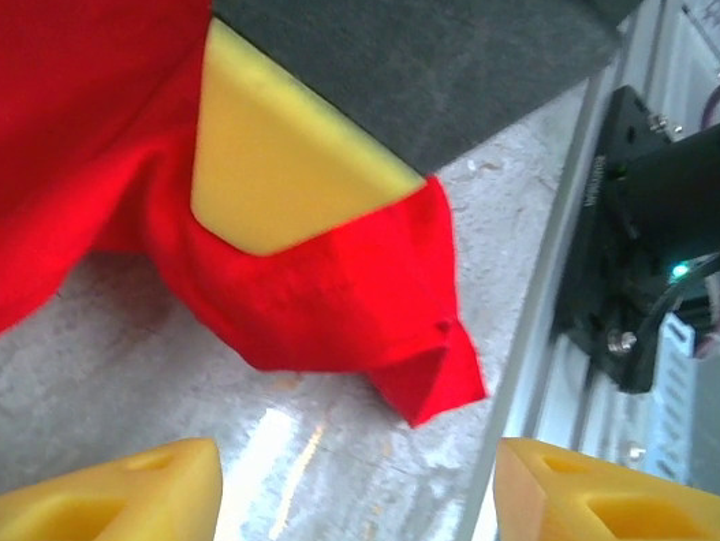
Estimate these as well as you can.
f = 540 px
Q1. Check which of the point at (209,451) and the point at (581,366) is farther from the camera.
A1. The point at (581,366) is the farther one.

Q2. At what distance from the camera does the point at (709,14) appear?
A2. Somewhere near 49.2 cm.

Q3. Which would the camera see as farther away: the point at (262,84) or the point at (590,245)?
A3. That would be the point at (590,245).

